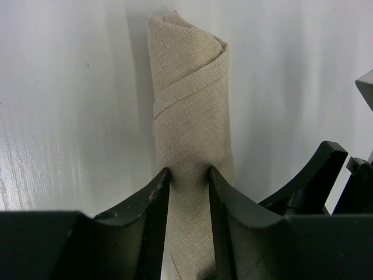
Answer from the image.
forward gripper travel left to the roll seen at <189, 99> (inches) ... 0.8
